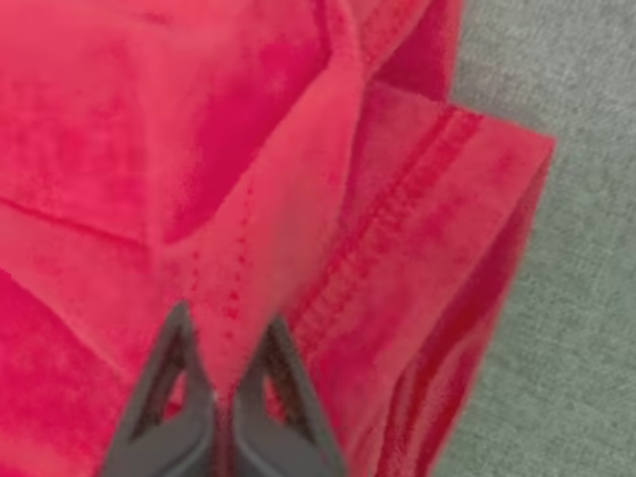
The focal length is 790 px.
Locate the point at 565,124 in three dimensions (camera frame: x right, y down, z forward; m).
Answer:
(0.045, -0.021, 0.150)

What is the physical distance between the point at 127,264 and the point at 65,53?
38mm

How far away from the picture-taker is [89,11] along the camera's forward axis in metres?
0.127

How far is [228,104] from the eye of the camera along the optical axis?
0.409ft

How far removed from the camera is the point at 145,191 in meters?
0.128

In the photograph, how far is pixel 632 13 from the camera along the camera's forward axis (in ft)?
0.491

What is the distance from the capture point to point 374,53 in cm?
13.2

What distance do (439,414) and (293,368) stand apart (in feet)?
0.214

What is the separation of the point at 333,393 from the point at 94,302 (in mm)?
43

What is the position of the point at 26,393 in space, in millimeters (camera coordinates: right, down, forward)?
(-55, 30, 145)

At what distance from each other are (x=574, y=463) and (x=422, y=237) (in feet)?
0.180

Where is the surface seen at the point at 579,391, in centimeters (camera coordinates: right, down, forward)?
(4.7, 2.8, 15.2)

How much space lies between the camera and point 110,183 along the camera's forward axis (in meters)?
0.131

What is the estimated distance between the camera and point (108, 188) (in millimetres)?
131

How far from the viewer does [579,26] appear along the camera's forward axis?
150 millimetres

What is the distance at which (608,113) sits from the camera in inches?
5.90
